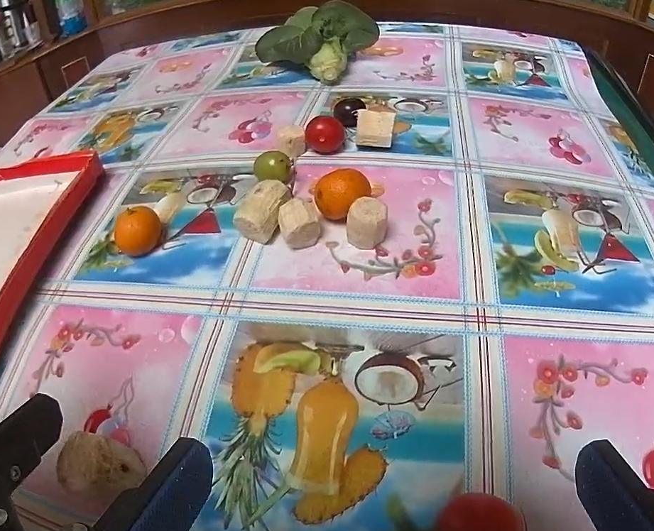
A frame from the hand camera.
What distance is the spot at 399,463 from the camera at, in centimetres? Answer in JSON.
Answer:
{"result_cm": 17.4}
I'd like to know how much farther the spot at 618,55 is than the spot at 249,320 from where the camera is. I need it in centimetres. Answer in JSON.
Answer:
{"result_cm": 78.8}
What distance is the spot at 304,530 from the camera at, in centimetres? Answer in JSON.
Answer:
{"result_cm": 15.7}
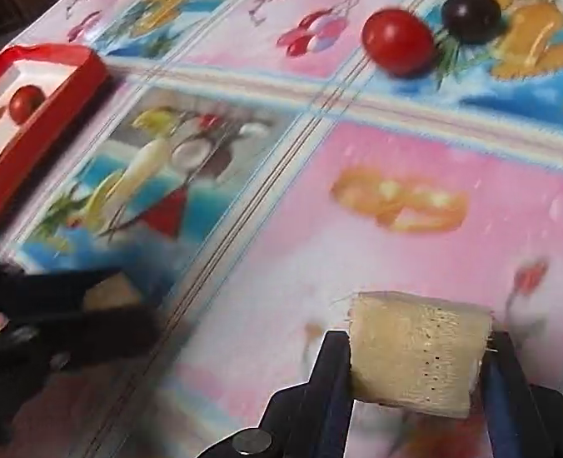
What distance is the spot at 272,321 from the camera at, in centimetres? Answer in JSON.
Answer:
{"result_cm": 17.4}
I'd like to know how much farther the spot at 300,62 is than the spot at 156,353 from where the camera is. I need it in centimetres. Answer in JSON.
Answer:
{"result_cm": 7.1}
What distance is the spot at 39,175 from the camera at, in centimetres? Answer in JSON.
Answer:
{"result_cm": 30.3}
